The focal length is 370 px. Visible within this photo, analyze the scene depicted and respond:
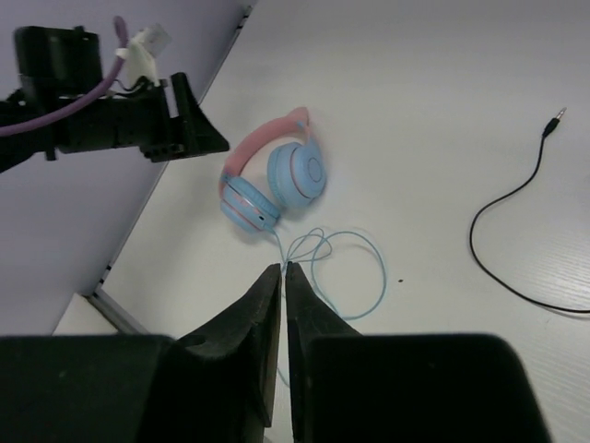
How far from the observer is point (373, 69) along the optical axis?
54.1 centimetres

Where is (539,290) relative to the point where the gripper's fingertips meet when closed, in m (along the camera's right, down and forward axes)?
(0.230, 0.042, 0.184)

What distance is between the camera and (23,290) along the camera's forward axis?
0.663 meters

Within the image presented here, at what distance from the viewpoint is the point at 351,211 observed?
18.50 inches

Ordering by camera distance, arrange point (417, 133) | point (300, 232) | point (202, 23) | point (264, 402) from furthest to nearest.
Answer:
1. point (202, 23)
2. point (300, 232)
3. point (417, 133)
4. point (264, 402)

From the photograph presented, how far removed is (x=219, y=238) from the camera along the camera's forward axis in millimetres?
578

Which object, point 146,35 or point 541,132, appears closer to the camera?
point 541,132

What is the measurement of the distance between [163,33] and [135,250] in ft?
1.303

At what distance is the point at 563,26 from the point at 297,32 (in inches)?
16.59

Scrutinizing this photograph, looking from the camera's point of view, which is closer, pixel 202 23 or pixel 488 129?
pixel 488 129

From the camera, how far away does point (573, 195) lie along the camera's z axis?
347 millimetres

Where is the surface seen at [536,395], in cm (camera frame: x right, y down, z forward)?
(20.4, 14.5, 30.5)

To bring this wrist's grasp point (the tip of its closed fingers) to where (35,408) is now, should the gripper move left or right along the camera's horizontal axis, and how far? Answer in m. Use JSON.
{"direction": "left", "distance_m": 0.016}

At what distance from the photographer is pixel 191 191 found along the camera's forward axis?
2.169 ft

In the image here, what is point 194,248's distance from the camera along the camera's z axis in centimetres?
60.1

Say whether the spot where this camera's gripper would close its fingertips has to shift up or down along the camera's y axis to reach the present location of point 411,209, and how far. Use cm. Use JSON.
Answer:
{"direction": "up", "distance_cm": 3.7}

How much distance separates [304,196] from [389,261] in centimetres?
13.4

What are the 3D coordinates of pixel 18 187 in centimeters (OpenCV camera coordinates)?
(-47.8, -6.2, 61.8)

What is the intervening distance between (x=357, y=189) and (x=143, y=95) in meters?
0.281

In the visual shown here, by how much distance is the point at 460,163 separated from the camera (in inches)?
16.45

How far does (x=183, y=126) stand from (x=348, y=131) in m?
0.226

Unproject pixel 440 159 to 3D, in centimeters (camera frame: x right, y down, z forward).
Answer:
(17.1, -7.7, 43.3)

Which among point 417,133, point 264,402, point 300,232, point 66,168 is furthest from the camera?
point 66,168

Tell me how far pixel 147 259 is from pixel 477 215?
0.538 meters

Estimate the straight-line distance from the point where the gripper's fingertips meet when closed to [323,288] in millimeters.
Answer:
310

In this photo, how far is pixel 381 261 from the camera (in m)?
0.424

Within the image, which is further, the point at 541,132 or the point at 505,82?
the point at 505,82
